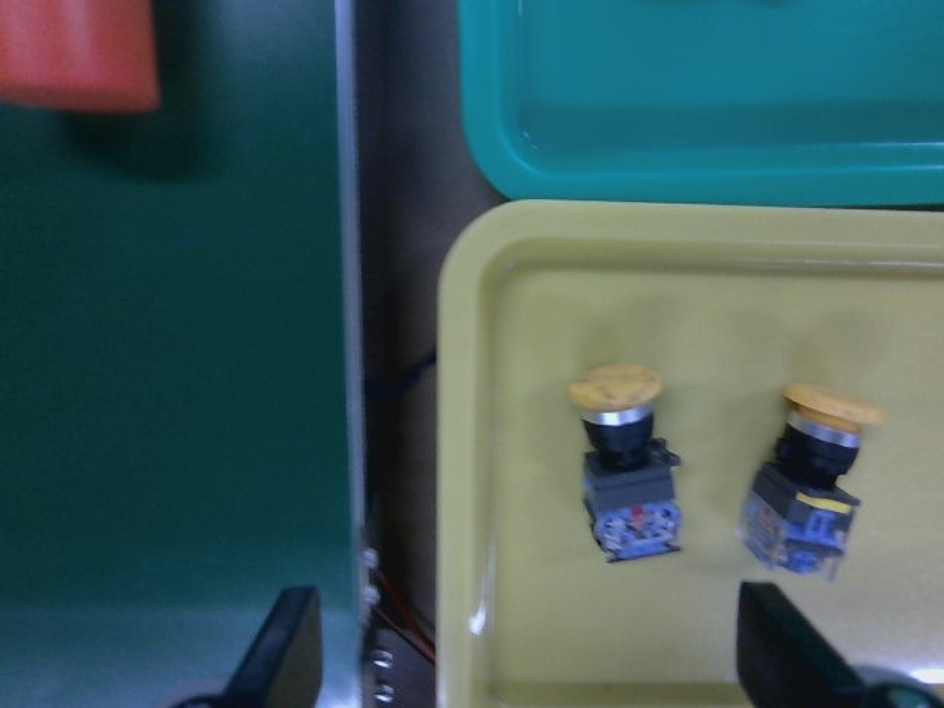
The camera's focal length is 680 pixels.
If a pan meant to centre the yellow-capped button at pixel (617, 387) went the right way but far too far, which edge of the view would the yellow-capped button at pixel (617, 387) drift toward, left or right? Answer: left
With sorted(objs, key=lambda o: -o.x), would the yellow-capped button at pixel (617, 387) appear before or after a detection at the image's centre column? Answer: before
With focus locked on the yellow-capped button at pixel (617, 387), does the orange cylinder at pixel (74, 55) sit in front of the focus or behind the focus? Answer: in front of the focus
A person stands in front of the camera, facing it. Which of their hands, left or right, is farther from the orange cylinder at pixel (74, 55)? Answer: left
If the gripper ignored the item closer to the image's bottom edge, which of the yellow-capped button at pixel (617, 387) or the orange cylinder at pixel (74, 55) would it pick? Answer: the orange cylinder
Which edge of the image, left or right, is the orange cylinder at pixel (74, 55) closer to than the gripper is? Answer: left
